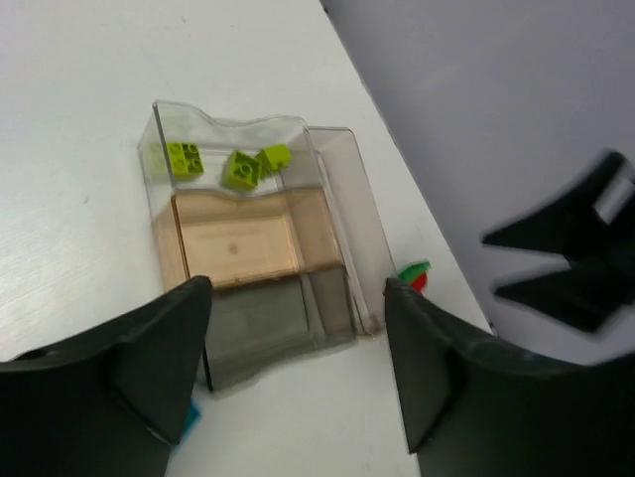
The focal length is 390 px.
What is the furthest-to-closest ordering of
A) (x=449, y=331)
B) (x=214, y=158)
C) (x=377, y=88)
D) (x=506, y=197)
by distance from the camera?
(x=377, y=88), (x=506, y=197), (x=214, y=158), (x=449, y=331)

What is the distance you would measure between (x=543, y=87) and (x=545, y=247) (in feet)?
0.931

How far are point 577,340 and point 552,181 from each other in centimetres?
28.1

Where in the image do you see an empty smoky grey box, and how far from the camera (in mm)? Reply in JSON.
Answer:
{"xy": [266, 334], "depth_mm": 396}

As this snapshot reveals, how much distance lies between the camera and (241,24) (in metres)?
0.479

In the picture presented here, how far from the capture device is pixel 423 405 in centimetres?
9.8

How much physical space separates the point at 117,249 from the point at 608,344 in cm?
71.5

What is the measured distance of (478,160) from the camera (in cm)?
60.6

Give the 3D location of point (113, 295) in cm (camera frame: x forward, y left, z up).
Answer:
(31.9, 16.2, -4.4)

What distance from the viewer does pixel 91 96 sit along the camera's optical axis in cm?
34.5

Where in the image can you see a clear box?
[223, 135]

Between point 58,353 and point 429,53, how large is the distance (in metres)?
0.635

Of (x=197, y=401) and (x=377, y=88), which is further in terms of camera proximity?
(x=377, y=88)

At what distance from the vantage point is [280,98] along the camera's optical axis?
0.488m

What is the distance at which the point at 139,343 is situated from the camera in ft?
0.294

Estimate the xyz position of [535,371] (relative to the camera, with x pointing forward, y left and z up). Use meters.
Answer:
(0.061, -0.036, -0.020)

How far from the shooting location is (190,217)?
374mm

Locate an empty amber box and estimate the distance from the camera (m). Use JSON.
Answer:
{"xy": [237, 239], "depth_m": 0.402}

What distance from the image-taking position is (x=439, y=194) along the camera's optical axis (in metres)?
0.671

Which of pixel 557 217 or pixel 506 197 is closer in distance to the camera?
pixel 557 217
